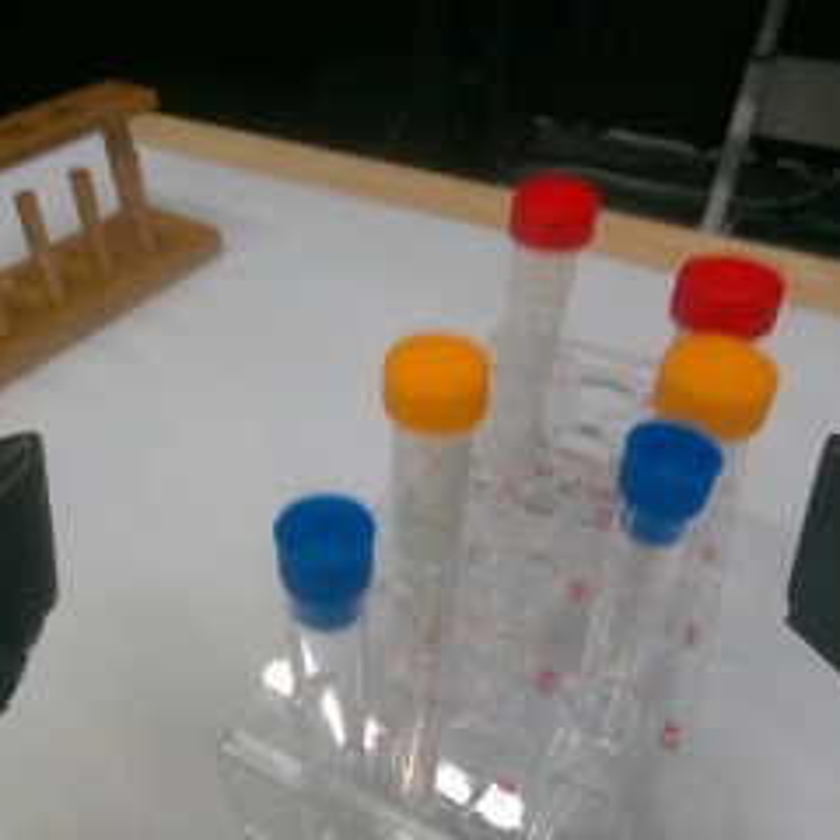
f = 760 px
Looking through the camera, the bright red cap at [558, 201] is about 18.7 centimeters away.
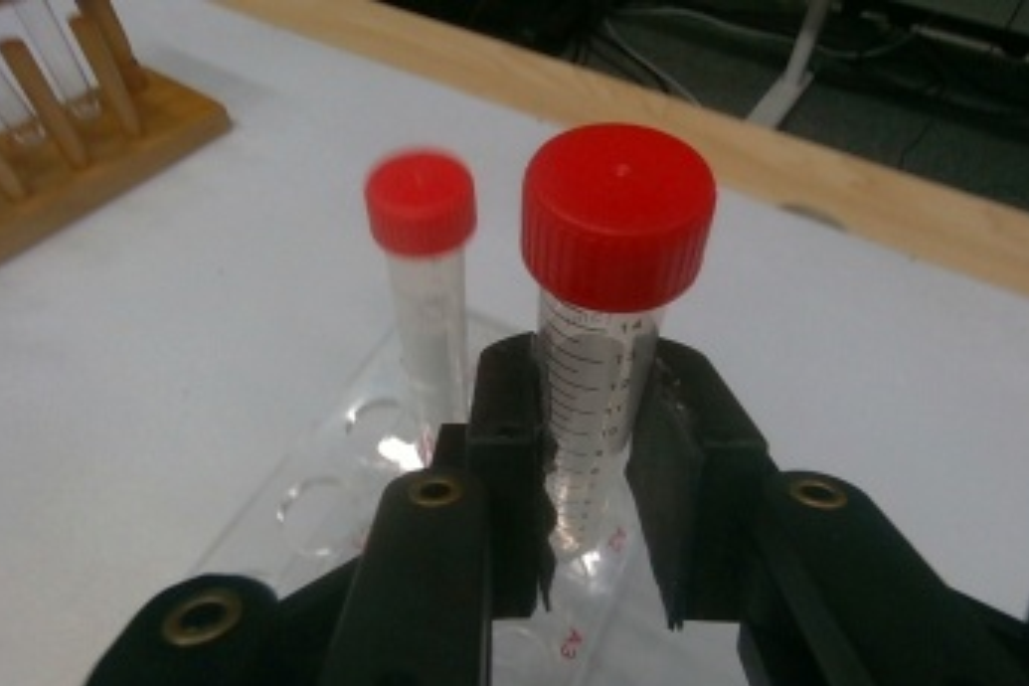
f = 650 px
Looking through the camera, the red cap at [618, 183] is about 6.5 centimeters away.
